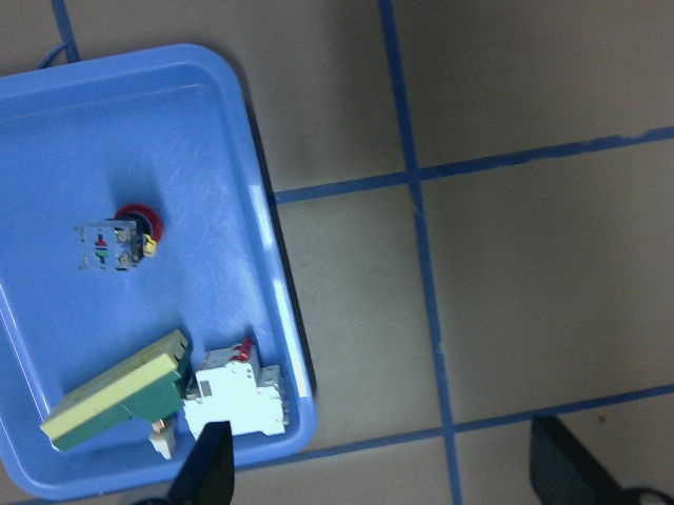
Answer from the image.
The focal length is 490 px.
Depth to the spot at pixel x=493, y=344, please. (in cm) It's roughly 44.5 centimetres from the lens.
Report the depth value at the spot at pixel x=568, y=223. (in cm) Somewhere near 42.2 centimetres.
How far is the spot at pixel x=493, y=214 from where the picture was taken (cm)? Roughly 41.6 centimetres.
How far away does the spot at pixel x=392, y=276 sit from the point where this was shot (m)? It's about 0.424 metres away.
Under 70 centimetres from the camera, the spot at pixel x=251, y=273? Yes
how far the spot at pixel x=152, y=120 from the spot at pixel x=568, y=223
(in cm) That's roughly 35.4 centimetres.
